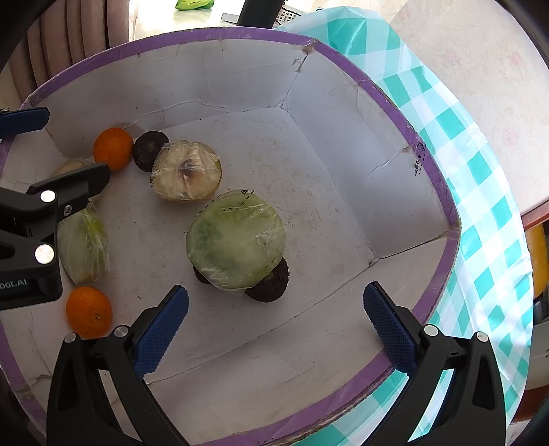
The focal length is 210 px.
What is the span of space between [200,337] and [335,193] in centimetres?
20.6

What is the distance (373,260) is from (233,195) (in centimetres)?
17.3

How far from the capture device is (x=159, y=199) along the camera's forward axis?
17.7 cm

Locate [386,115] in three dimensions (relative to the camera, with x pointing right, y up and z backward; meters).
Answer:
(0.107, 0.108, -0.162)

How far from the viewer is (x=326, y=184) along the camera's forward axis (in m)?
0.238

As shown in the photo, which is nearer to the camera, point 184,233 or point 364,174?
point 184,233

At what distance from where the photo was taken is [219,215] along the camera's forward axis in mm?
129

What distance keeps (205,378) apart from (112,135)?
0.220 meters

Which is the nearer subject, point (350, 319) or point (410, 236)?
point (350, 319)

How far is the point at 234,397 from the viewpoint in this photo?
8.4cm

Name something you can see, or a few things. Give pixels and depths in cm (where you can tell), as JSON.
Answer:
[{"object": "teal checked cloth", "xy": [480, 165]}, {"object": "purple-rimmed white cardboard box", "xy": [442, 192], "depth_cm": 13.9}, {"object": "dark fruit", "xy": [271, 285], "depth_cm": 16.1}]

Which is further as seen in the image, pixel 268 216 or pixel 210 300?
pixel 210 300

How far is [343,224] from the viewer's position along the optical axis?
0.227 metres

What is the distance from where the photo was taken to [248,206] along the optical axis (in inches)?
5.19

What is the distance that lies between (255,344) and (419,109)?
0.458m

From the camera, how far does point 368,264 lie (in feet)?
0.717

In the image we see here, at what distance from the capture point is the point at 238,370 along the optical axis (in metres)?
0.115

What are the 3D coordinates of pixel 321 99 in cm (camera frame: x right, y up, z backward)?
(5.3, 15.0, -21.0)
